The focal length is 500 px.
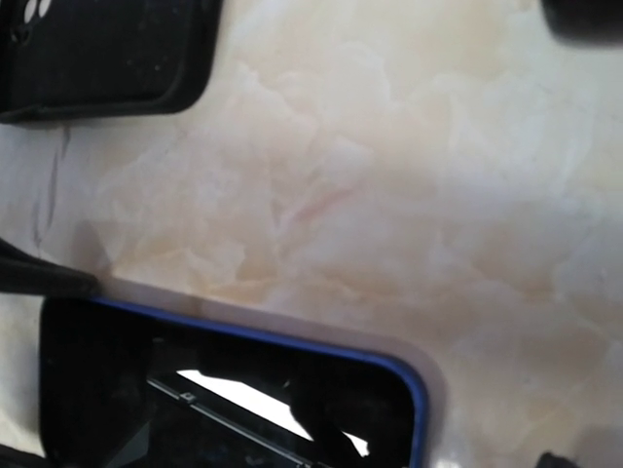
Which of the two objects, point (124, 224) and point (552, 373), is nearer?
point (552, 373)

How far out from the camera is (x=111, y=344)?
0.16 meters

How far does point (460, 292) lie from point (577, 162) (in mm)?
38

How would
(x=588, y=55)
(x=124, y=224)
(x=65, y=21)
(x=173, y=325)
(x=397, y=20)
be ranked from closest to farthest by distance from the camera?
(x=588, y=55)
(x=397, y=20)
(x=173, y=325)
(x=124, y=224)
(x=65, y=21)

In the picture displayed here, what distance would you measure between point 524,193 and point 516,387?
0.04 meters

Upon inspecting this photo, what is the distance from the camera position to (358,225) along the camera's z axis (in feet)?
0.41

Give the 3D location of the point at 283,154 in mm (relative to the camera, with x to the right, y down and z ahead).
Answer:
(-6, -22, 136)

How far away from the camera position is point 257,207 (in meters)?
0.14

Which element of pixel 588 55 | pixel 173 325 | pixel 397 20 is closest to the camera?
pixel 588 55

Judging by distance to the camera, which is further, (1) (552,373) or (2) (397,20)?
(2) (397,20)

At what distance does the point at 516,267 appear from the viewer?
0.10 meters

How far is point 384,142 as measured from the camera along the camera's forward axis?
0.396 ft

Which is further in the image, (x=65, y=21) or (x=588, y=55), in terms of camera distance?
(x=65, y=21)

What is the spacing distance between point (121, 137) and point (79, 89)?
34 millimetres

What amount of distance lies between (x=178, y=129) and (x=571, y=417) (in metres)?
0.14

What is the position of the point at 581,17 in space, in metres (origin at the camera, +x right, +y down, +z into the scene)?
(0.061, -0.048, 0.097)

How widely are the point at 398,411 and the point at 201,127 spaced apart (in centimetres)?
10.2

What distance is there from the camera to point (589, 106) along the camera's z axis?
0.10m

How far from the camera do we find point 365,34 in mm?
125

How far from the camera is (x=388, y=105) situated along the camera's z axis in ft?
0.40

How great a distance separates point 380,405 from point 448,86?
77mm

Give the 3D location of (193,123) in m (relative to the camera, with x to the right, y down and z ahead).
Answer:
(-0.036, -0.035, 0.155)

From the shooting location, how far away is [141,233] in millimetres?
165
